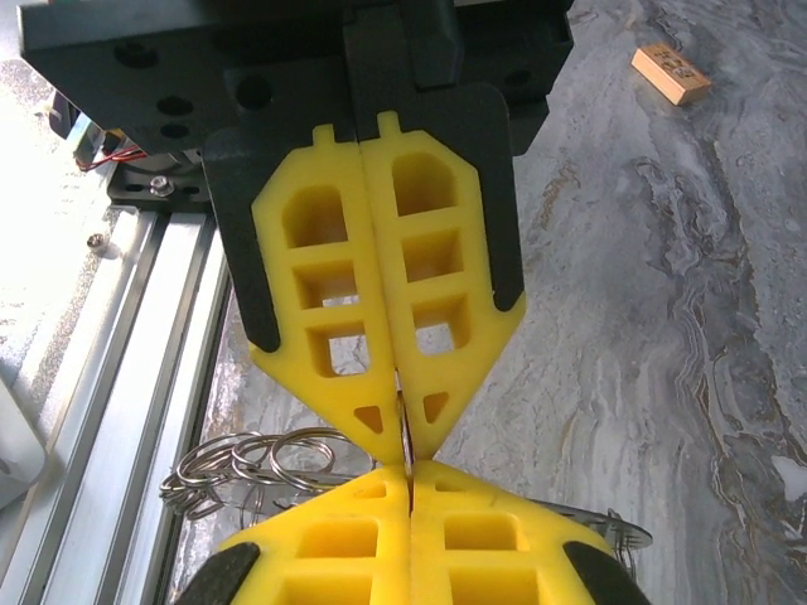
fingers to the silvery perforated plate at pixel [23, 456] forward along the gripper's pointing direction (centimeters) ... 9.7
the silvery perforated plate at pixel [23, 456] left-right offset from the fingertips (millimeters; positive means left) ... +169
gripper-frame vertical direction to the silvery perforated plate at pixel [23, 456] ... down
